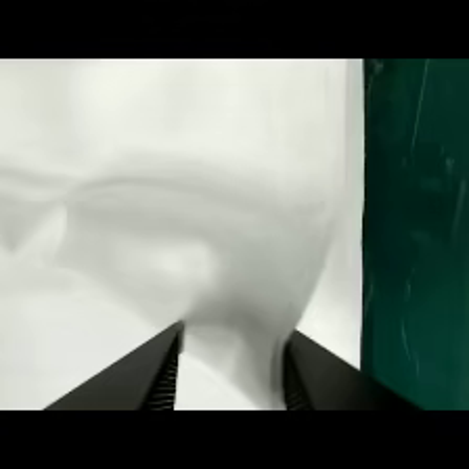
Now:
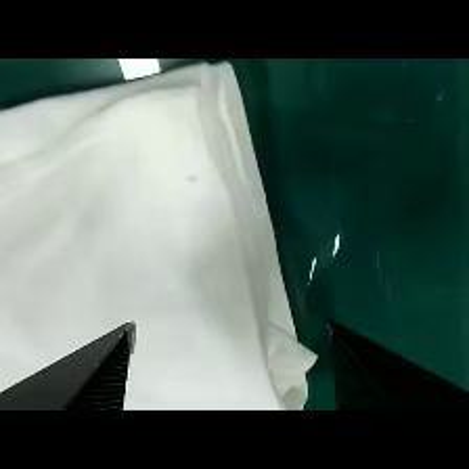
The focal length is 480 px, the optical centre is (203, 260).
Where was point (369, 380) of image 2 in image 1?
on the gripper
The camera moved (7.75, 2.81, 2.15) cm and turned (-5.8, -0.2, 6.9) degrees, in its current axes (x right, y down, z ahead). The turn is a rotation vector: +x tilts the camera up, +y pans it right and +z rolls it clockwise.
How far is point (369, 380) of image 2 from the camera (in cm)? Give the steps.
Match in image 1: it moves with the camera, so can't triangulate
Estimated depth ≈ 12.7 cm
